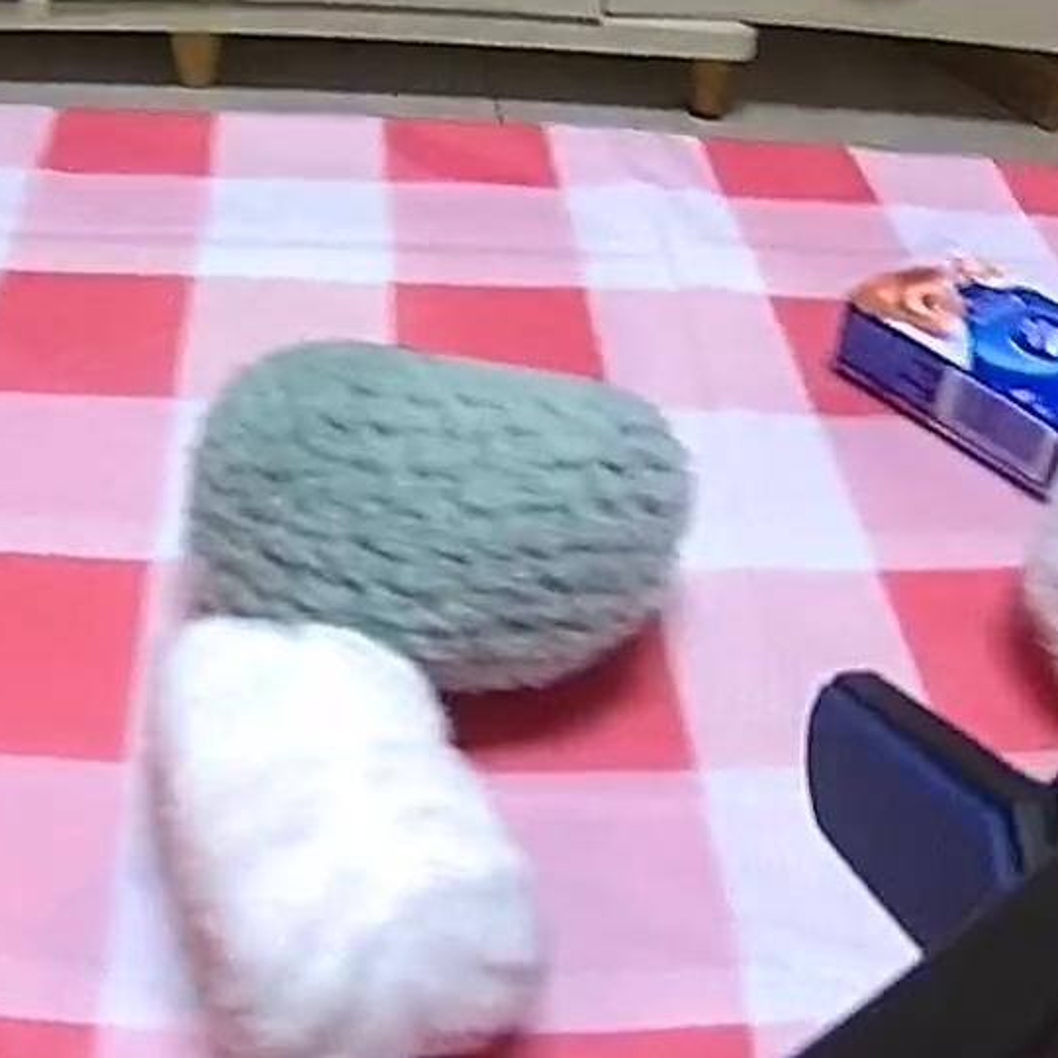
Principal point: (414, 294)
- With axes x right, y up, z forward, give the vector in inches that goes from the camera to the green knitted ball.
= (0.7, -1.1, 9.4)
- Taking the camera as the origin, where is the white fluffy roll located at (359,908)? Express it as x, y, z in inches along x right, y up, z forward.
= (-0.2, -2.9, 7.3)
